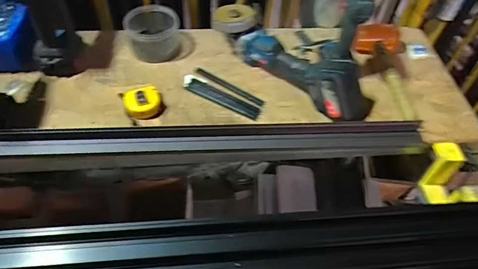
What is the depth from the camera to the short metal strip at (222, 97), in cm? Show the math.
Opposite edges: (184, 79), (258, 116)
Real span parallel to the image plane ≈ 17.5 cm
Span in the image = sqrt((258 - 184)^2 + (116 - 79)^2) = 83 px
Focal length ≈ 370 px
Distance from the camera = focal length * real span / span in the image = 370 * 17.5 / 83 = 78.0 cm
